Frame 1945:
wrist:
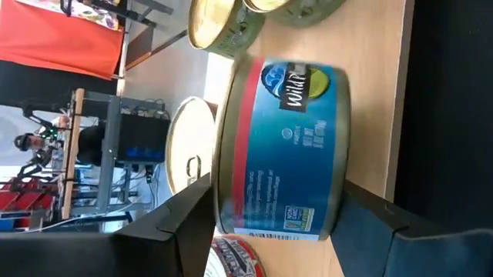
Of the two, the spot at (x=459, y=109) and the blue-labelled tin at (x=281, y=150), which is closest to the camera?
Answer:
The blue-labelled tin at (x=281, y=150).
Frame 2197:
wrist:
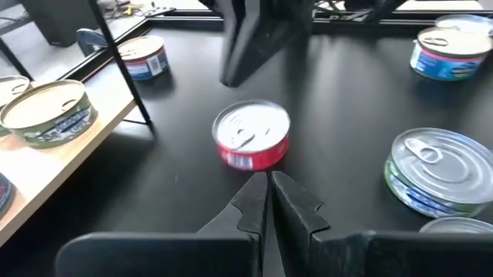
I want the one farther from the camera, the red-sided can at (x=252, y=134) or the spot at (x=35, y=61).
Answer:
The spot at (x=35, y=61).
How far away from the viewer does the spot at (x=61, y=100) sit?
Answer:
Roughly 27 cm.
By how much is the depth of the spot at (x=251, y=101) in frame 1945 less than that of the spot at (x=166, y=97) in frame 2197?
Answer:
31 cm.
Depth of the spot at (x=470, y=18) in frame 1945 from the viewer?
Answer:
Roughly 13 cm.
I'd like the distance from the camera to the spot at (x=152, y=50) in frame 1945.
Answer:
Roughly 337 cm.
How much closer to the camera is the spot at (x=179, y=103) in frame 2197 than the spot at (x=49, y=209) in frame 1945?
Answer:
272 cm.
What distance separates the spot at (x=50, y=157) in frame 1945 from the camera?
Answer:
Roughly 269 cm.
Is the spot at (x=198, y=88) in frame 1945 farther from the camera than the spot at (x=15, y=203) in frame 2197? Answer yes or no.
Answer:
Yes.
